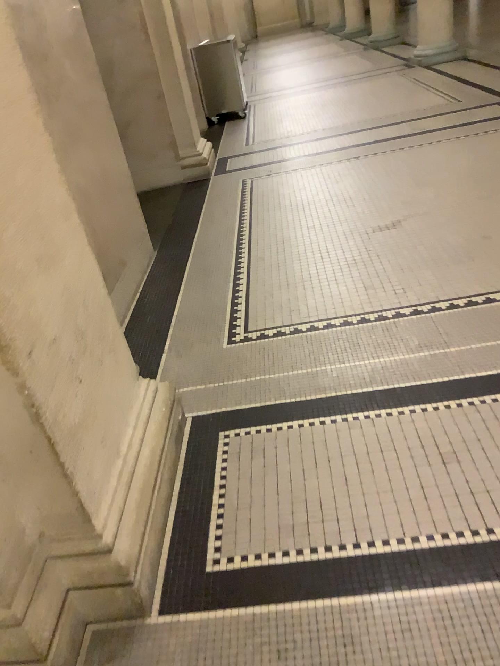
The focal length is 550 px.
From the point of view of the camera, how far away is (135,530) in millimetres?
1482

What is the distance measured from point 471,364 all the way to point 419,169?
8.75 ft

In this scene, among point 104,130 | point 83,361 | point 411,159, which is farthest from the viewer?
point 411,159

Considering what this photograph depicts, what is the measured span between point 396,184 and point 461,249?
1.30m

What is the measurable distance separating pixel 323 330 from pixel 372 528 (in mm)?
1133

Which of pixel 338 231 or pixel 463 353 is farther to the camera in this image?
pixel 338 231

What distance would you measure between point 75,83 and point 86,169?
1.41 feet

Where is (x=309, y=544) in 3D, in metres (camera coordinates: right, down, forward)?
(0.17, 0.62, 1.56)

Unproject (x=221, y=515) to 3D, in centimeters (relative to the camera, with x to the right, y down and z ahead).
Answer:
(-9, 59, 172)

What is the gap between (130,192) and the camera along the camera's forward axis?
11.2 feet

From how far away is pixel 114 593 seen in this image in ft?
4.72

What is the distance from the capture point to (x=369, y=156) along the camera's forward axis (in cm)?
495

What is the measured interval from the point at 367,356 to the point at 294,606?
1145 millimetres

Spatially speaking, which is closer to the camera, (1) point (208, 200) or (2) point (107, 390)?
(2) point (107, 390)

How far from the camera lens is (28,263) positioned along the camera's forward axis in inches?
50.9

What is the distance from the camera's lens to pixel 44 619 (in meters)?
1.30

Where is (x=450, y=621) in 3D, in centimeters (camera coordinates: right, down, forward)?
(47, 69, 129)

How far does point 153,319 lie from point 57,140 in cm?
100

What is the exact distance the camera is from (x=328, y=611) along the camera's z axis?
1.36 meters

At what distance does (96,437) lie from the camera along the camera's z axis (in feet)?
5.03

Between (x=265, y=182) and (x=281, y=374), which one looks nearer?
(x=281, y=374)

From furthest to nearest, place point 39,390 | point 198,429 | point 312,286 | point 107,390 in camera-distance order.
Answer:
1. point 312,286
2. point 198,429
3. point 107,390
4. point 39,390

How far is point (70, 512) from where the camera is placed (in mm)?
1416
